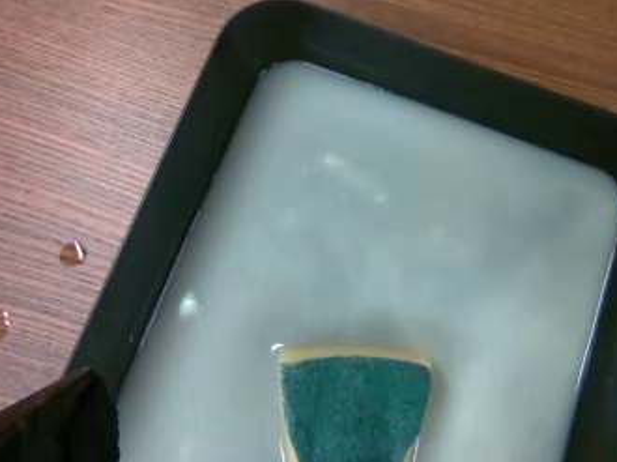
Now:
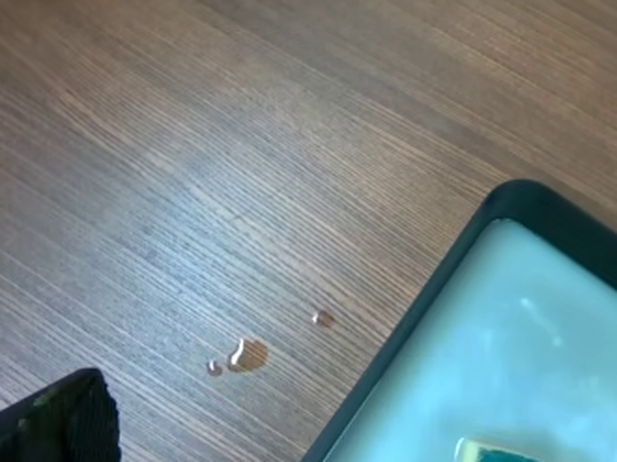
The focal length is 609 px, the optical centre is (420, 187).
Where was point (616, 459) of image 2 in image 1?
[474, 324]
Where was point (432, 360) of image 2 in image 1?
[223, 265]
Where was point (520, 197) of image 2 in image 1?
[278, 26]
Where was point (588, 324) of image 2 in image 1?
[415, 166]
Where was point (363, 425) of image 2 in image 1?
[151, 368]
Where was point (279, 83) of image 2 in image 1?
out of view
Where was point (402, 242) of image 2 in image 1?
[156, 129]
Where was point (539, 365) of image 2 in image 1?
[362, 233]
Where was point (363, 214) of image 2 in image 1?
[96, 107]
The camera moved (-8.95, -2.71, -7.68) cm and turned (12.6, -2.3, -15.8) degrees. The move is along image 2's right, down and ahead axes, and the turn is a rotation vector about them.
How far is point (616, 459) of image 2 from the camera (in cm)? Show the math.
Same point in image 1: (474, 324)
Lens distortion: small
Without the rotation = (474, 324) rotated by (-12.6, 2.3, 15.8) degrees = (442, 488)
Parallax in x = 442 − 616 = -174 px
Pixels from centre = 442 − 420 = 22 px
Depth = (focal length × move right − pixels from centre × move ahead) / parallax = (609 × (-8.95) − 22 × (-7.68)) / (-174) = (-5450.55 − (-168.96)) / (-174) = -5281.59 / (-174) = 30.4 cm
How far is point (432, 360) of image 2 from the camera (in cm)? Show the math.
Same point in image 1: (223, 265)
Lens distortion: small
Without the rotation = (223, 265) rotated by (-12.6, 2.3, 15.8) degrees = (209, 347)
Parallax in x = 209 − 432 = -223 px
Pixels from centre = 209 − 420 = -211 px
Depth = (focal length × move right − pixels from centre × move ahead) / parallax = (609 × (-8.95) − (-211) × (-7.68)) / (-223) = (-5450.55 − 1620.48) / (-223) = -7071.03 / (-223) = 31.7 cm
